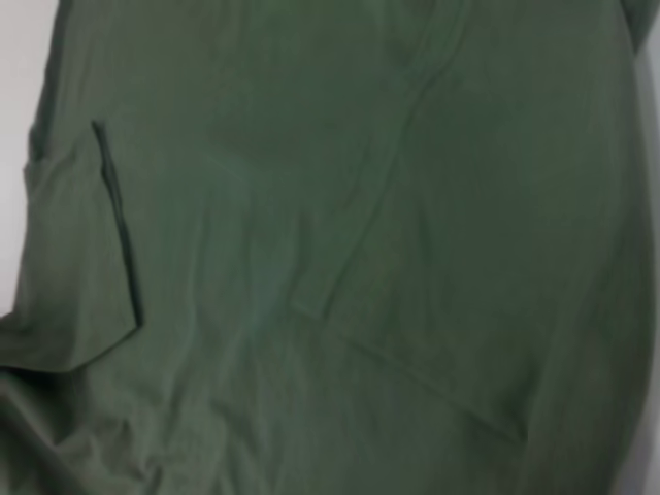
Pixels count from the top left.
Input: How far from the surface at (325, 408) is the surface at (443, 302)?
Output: 7.7 cm
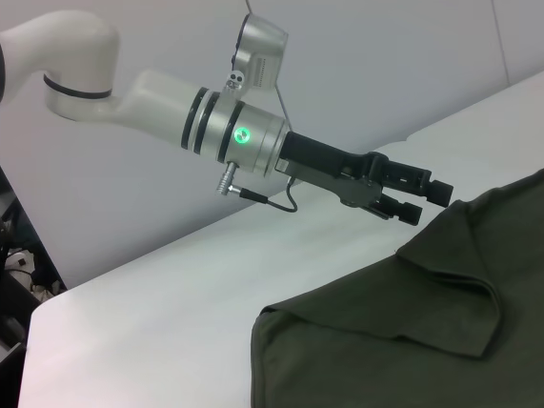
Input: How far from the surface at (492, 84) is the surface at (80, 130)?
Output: 71.7 cm
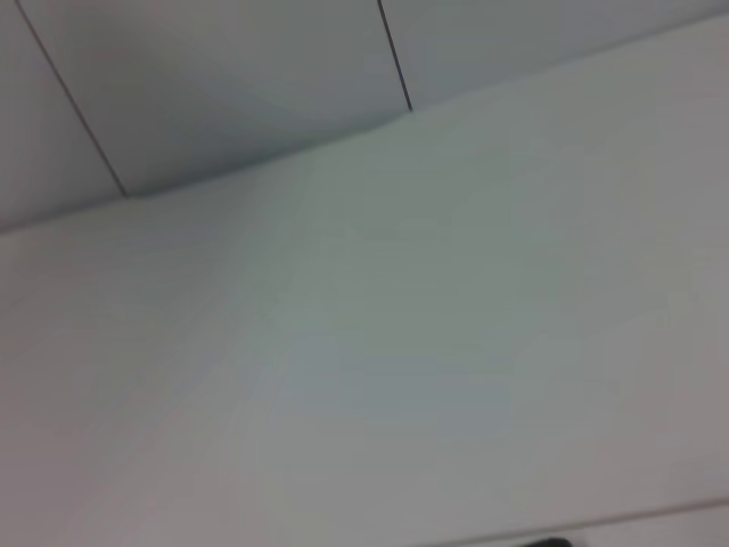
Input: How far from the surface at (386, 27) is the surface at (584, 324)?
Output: 48.0 cm
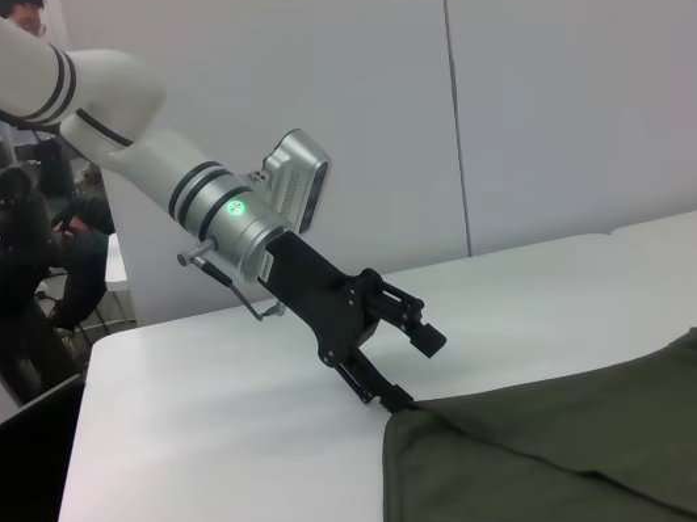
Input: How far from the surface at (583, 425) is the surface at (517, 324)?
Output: 20.9 cm
